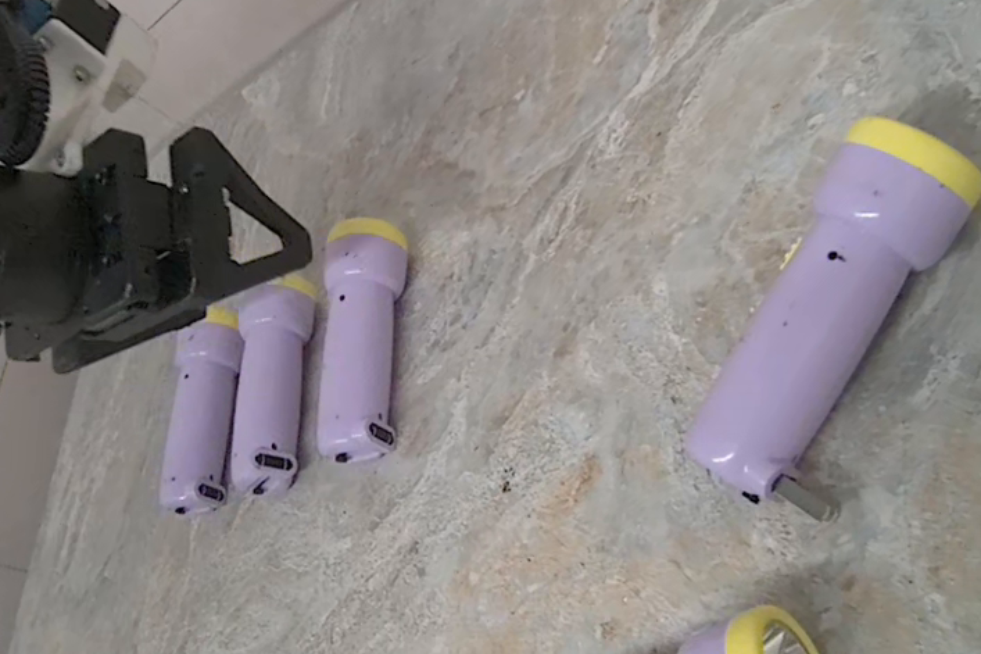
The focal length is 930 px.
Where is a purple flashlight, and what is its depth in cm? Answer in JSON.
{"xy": [897, 200], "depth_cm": 29.5}
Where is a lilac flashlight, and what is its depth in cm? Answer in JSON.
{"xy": [369, 253], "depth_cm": 52.2}
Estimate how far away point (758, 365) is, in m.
0.317
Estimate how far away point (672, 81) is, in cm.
44.0
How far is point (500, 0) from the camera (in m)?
0.570
